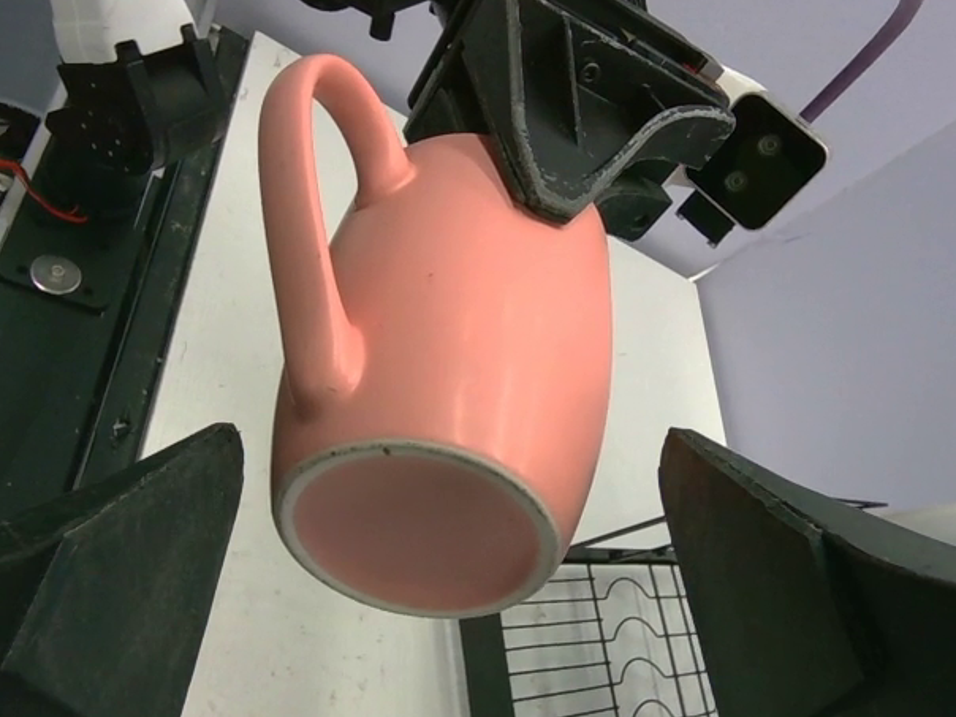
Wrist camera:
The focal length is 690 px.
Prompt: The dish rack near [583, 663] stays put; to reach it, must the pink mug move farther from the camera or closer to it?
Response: farther

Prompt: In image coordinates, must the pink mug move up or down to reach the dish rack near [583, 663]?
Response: down

